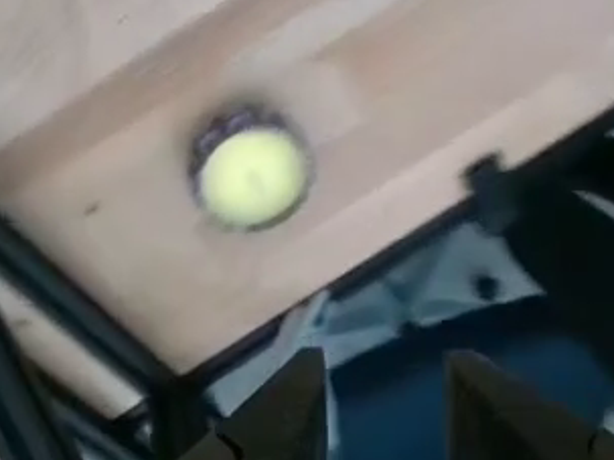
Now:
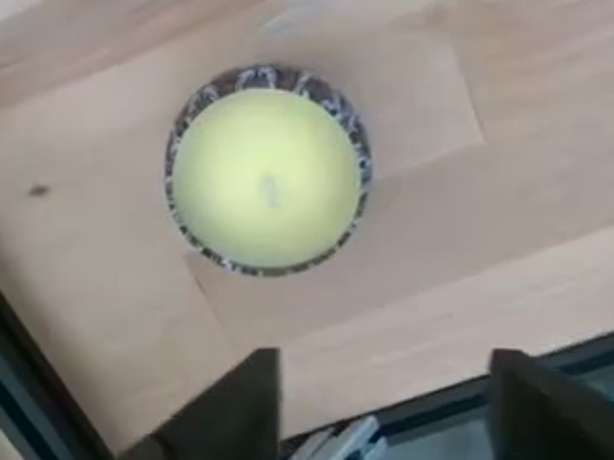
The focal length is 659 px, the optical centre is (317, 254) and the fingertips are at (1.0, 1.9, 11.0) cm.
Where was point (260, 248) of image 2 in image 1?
[257, 216]
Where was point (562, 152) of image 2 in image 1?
[409, 112]
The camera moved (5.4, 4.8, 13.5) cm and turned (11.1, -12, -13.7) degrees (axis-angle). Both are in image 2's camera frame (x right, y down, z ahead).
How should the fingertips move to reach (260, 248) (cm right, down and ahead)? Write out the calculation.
In image 1: (257, 216)
Lens distortion: small
With the camera's turn undone = (257, 216) rotated by (-11.1, 12, 13.7) degrees = (390, 347)
Disparity in x = 390 - 260 = 130 px
Pixels from centre = 390 - 317 = 73 px
Depth = (focal length * move right - pixels from centre * move ahead) / disparity = (659 * 5.4 - 73 * 13.5) / 130 = (3558.6 - 985.5) / 130 = 2573.1 / 130 = 19.8 cm
Right of the camera = (x - centre x) * depth / focal length = (260 - 317) * 19.8 / 659 = -1.7 cm
Down from the camera = (y - centre y) * depth / focal length = (248 - 254) * 19.8 / 659 = -0.2 cm
From the fingertips = (right, down, depth) - fingertips = (-1.7, -0.2, 19.8) - (1.0, 1.9, 11.0) = (-2.7, -2.1, 8.8) cm
Between the fingers? no
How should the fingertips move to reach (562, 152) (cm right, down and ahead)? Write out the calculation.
In image 1: (409, 112)
Lens distortion: small
With the camera's turn undone = (409, 112) rotated by (-11.1, 12, 13.7) degrees = (569, 280)
Disparity in y = 280 - 152 = 128 px
Pixels from centre = 280 - 254 = 26 px
Depth = (focal length * move down - pixels from centre * move ahead) / disparity = (659 * 4.8 - 26 * 13.5) / 128 = (3163.2 - 351) / 128 = 2812.2 / 128 = 22.0 cm
Right of the camera = (x - centre x) * depth / focal length = (562 - 317) * 22.0 / 659 = 8.2 cm
Down from the camera = (y - centre y) * depth / focal length = (152 - 254) * 22.0 / 659 = -3.4 cm
From the fingertips = (right, down, depth) - fingertips = (8.2, -3.4, 22.0) - (1.0, 1.9, 11.0) = (7.2, -5.3, 11.0) cm
Between the fingers? no
